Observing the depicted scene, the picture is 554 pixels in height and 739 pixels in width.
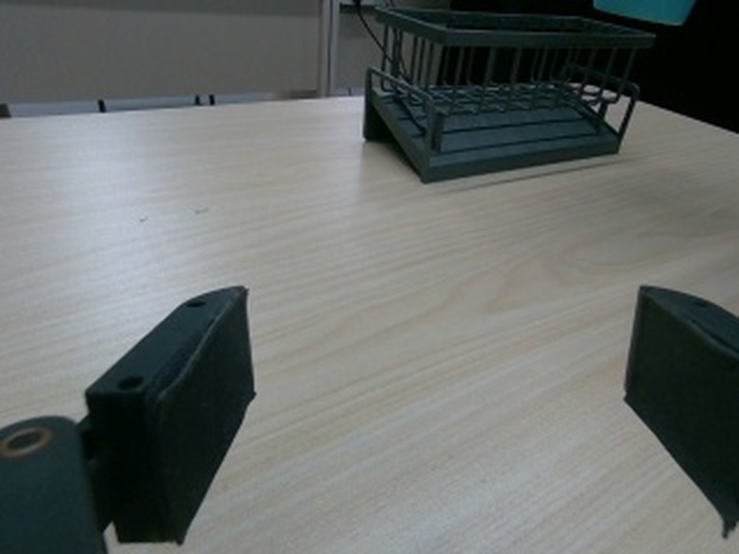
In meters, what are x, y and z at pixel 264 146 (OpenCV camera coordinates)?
(-0.082, -0.103, 0.403)

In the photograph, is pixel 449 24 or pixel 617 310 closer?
pixel 617 310

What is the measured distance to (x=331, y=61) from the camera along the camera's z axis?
5.482ft

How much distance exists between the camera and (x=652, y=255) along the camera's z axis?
311mm

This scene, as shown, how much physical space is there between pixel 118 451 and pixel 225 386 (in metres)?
0.022

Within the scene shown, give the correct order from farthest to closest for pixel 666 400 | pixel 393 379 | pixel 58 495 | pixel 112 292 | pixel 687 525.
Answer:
pixel 112 292 → pixel 393 379 → pixel 687 525 → pixel 666 400 → pixel 58 495

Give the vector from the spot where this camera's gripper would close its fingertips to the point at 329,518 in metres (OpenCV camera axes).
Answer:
(-0.029, 0.068, 0.044)

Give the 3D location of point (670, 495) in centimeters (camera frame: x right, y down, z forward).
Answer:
(10.7, 7.8, 17.0)

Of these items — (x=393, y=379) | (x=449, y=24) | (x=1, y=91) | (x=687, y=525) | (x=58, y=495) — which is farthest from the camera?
(x=1, y=91)

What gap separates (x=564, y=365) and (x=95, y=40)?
1525 mm

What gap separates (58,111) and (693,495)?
5.347ft

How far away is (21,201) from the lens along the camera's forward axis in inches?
11.88

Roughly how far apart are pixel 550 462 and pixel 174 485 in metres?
0.148

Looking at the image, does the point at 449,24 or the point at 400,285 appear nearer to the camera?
the point at 400,285

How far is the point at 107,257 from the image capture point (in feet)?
0.862

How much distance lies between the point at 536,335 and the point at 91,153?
32.7 centimetres

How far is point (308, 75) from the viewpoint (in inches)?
66.85

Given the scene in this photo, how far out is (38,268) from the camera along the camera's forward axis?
0.820 feet

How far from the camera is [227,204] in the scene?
0.319m

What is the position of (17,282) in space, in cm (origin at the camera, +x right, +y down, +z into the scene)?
(-16.2, 0.3, 24.0)

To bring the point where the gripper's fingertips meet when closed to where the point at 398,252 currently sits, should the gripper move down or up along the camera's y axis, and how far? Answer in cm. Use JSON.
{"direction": "up", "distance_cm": 2.2}

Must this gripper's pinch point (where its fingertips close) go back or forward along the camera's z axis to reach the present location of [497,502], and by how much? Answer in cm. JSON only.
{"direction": "forward", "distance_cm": 5.2}

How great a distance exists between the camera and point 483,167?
1.276ft

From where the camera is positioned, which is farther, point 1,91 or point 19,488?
point 1,91

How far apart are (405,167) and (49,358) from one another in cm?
27.1

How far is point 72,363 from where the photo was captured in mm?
202

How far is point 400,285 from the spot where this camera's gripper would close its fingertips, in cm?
15.0
